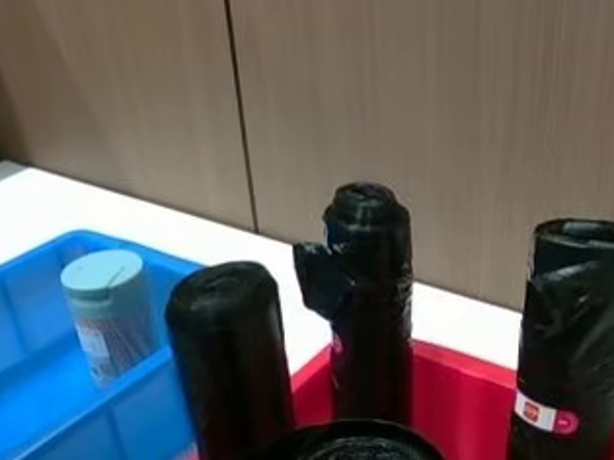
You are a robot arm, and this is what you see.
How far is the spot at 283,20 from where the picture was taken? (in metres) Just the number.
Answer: 0.578
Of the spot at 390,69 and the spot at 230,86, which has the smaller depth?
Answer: spot at 390,69
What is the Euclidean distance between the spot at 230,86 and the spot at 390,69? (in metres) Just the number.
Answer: 0.156
